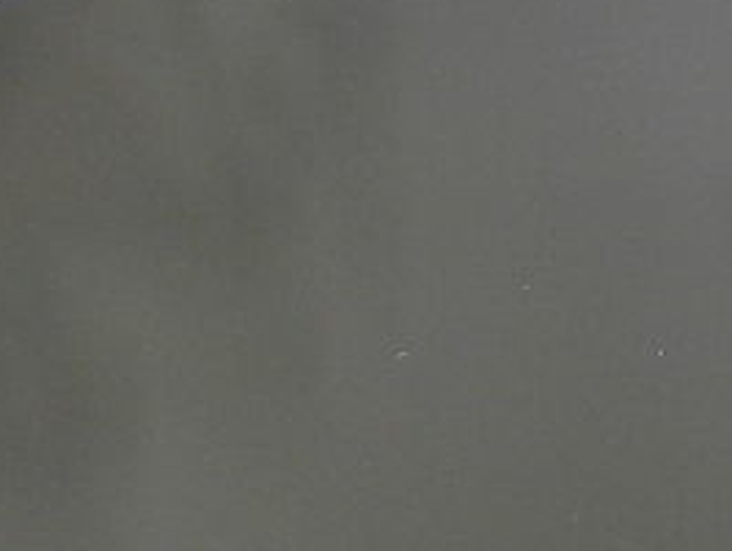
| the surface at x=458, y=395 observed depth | 41 cm |
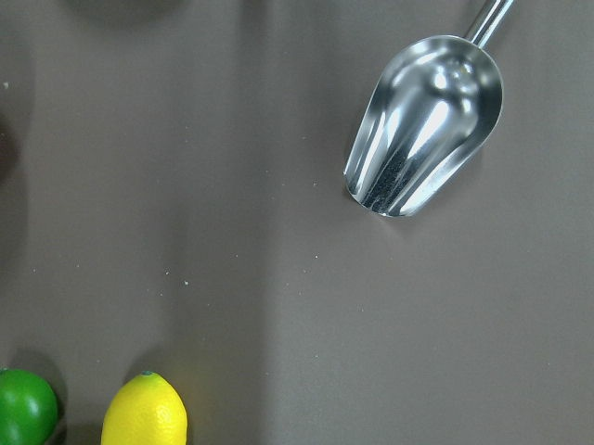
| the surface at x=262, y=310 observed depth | 38 cm |
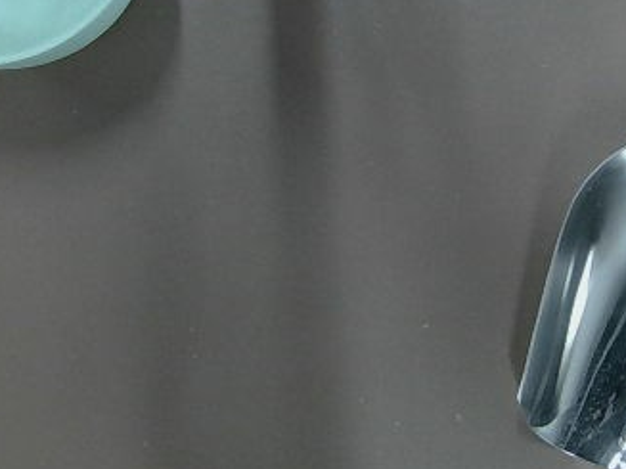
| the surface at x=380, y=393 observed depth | 40 cm |
